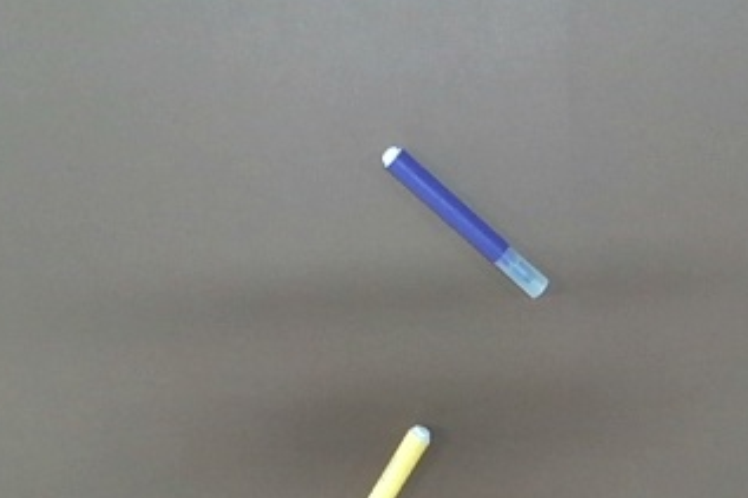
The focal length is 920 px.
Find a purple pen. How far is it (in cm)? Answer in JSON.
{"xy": [402, 164], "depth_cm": 56.7}
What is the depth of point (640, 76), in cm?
55.4
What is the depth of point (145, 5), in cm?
54.8
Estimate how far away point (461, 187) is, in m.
0.57
